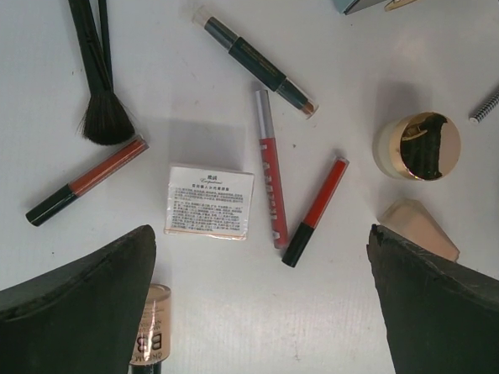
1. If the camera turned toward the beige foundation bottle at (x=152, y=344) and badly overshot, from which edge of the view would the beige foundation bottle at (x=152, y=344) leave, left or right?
Right
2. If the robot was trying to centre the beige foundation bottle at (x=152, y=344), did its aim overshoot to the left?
No
